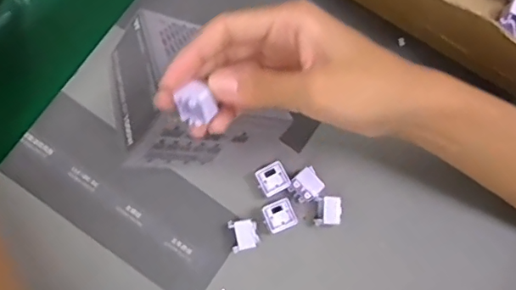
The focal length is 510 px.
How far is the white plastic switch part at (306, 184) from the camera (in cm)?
35.8
